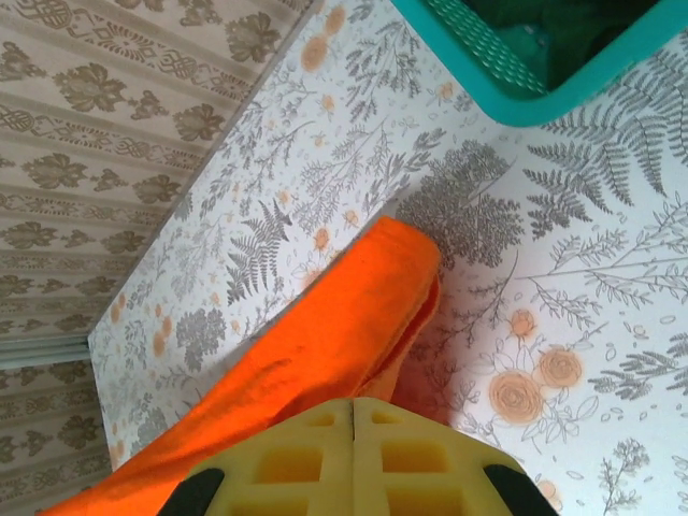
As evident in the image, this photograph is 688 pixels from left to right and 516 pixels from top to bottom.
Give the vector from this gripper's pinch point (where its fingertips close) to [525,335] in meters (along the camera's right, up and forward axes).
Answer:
(0.132, -0.023, 0.219)

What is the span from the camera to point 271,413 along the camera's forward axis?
1.353ft

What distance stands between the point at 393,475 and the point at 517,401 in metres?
0.291

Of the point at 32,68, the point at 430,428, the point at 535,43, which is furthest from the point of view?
the point at 32,68

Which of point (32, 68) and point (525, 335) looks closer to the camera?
point (525, 335)

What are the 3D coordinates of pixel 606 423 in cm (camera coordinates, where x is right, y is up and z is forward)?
(17.3, -11.0, 27.6)

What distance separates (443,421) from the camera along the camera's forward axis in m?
0.351

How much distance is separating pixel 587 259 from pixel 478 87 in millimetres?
145

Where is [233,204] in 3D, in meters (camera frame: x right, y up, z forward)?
(-0.150, 0.070, 0.556)

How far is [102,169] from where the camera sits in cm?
57.6

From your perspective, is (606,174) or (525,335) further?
(525,335)

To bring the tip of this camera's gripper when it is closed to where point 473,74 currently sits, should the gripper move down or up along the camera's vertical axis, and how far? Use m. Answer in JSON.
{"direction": "up", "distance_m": 0.137}

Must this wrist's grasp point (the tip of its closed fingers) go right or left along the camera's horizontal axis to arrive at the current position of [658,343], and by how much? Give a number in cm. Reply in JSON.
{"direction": "right", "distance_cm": 19.4}

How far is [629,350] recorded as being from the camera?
27.0 centimetres

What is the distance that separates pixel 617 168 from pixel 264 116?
1.280ft

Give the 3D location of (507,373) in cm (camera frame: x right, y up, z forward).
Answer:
(12.3, -8.8, 31.9)

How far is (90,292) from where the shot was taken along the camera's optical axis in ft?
2.648

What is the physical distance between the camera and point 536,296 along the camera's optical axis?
308 mm

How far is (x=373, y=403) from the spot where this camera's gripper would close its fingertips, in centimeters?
1.0

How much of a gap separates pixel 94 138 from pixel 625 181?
1.892 ft

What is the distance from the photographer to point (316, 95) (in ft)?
1.523

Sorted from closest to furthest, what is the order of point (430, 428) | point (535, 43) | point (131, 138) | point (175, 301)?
point (430, 428) < point (535, 43) < point (131, 138) < point (175, 301)

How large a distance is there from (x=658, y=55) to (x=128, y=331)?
0.806 meters

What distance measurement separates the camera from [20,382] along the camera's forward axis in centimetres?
82.7

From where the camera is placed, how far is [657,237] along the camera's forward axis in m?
0.263

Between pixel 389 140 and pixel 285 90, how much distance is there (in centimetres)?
17.5

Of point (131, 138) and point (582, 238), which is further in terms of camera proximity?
point (131, 138)
